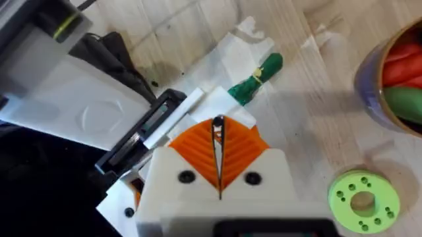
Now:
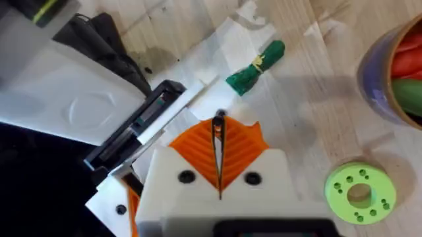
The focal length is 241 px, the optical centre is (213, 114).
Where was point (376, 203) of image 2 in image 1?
[380, 212]
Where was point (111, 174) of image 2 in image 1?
[120, 179]
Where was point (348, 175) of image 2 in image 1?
[350, 183]
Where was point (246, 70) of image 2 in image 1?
[246, 82]
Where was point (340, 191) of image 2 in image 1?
[343, 200]
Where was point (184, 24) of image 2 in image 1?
[188, 40]
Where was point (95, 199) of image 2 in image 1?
[105, 202]
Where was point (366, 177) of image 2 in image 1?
[369, 185]
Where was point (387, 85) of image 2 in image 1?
[379, 92]
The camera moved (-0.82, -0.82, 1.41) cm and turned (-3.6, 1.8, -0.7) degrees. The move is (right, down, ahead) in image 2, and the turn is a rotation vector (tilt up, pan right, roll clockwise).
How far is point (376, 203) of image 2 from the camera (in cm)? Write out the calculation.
Same point in image 1: (380, 212)
Lens distortion: small
Corrected for the turn = (380, 212) rotated by (3.6, -1.8, 0.7) degrees = (364, 195)
Disparity in x = 364 − 376 = -12 px
Pixels from centre = 364 − 213 = 151 px
Depth = (focal length × move right − pixels from centre × move ahead) / disparity = (241 × (-0.82) − 151 × 1.41) / (-12) = (-197.62 − 212.91) / (-12) = -410.53 / (-12) = 34.2 cm
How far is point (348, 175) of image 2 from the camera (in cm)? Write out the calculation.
Same point in image 1: (350, 183)
Lens distortion: small
Corrected for the turn = (350, 183) rotated by (3.6, -1.8, 0.7) degrees = (337, 167)
Disparity in x = 337 − 348 = -11 px
Pixels from centre = 337 − 213 = 124 px
Depth = (focal length × move right − pixels from centre × move ahead) / disparity = (241 × (-0.82) − 124 × 1.41) / (-11) = (-197.62 − 174.84) / (-11) = -372.46 / (-11) = 33.9 cm
